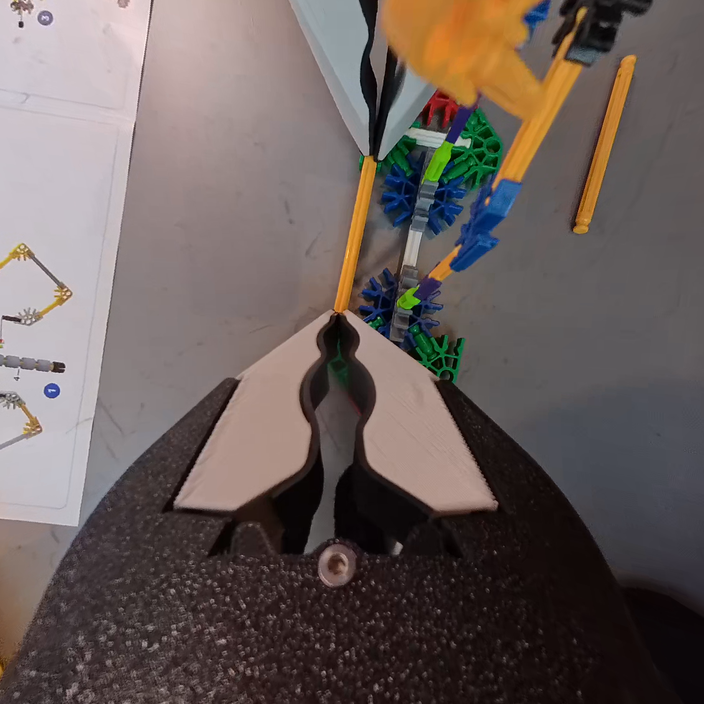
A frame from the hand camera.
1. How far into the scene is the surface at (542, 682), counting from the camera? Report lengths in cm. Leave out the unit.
4.2
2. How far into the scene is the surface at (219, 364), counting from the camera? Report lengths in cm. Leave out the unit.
15.6
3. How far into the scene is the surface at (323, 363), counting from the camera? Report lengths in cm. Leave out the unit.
10.3
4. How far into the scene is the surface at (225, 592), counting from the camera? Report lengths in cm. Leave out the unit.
4.8
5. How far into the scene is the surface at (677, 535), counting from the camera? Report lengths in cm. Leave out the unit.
17.0
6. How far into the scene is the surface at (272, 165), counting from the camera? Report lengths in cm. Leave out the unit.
15.8
